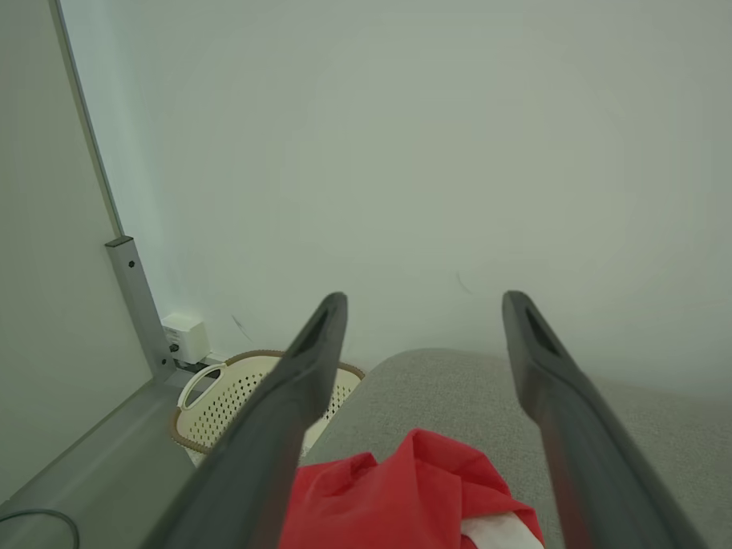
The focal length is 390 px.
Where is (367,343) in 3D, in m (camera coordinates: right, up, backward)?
(0.002, -0.112, -0.645)

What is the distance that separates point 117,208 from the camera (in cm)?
72.1

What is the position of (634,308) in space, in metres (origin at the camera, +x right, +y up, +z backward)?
(0.332, -0.043, -0.449)

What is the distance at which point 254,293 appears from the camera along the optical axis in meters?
0.712

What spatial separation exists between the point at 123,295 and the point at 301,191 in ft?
1.325

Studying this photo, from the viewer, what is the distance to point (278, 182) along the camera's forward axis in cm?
60.8

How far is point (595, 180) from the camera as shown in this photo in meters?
0.420

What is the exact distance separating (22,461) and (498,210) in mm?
772

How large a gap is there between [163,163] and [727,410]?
83.6 centimetres

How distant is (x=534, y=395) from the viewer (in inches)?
2.97

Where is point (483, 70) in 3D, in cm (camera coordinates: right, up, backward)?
(13.5, 23.7, -43.4)

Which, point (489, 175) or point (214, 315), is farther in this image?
point (214, 315)

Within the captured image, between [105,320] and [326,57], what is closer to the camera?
[326,57]

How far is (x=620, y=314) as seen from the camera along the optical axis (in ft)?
1.507

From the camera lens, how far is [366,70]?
493 millimetres

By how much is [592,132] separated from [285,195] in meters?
0.428

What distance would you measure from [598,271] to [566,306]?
6.2cm

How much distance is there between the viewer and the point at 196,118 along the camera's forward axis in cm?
63.4

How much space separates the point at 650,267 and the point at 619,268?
3.4 cm

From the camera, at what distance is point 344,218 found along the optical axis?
582 mm

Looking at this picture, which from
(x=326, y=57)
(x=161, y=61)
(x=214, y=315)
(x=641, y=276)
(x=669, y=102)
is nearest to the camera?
(x=669, y=102)

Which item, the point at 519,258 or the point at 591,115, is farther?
the point at 519,258

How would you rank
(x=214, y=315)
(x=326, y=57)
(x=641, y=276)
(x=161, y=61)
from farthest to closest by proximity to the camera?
(x=214, y=315), (x=161, y=61), (x=326, y=57), (x=641, y=276)
